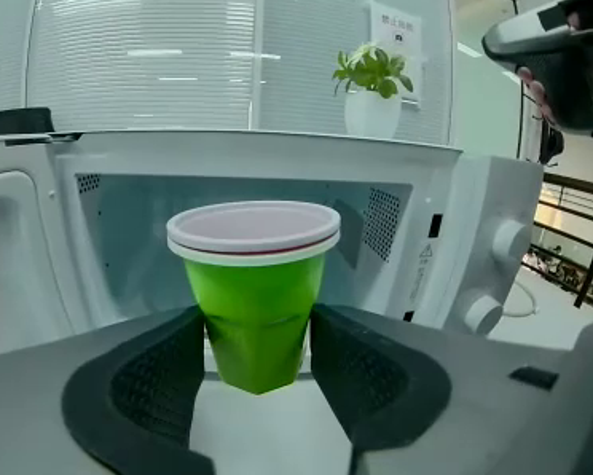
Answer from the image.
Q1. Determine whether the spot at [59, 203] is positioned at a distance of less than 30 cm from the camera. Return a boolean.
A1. True

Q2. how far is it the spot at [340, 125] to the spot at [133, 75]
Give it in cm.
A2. 96.9

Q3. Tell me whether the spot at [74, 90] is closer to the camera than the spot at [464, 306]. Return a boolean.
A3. False

